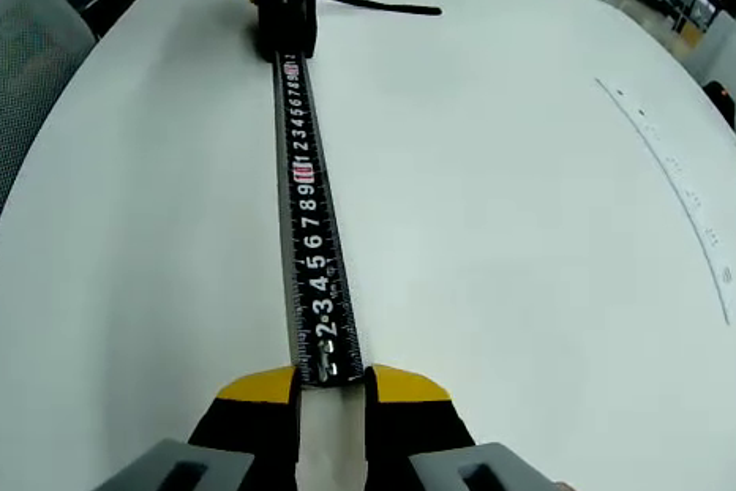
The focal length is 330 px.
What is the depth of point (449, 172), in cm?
18.4
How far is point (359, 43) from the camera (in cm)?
26.2
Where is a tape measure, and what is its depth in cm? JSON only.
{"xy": [327, 354], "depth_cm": 11.9}
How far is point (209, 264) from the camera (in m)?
0.150
